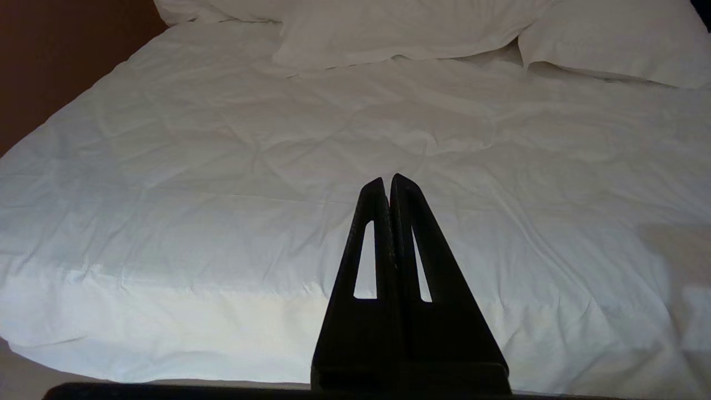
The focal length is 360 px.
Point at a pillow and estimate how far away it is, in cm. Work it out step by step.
Location: (339, 32)
Edges: (281, 35), (517, 35)
Apparent size = 517 - 281 = 236 px
Physical size ≈ 59.1 cm
Depth = focal length × physical size / apparent size = 360 × 59.1 / 236 = 90.2 cm
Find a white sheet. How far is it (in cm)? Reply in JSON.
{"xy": [181, 185], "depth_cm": 60.4}
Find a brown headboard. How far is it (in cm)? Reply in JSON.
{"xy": [68, 39], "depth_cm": 163.2}
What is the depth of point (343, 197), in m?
0.568
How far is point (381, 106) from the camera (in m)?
0.770
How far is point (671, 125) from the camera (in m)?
0.694
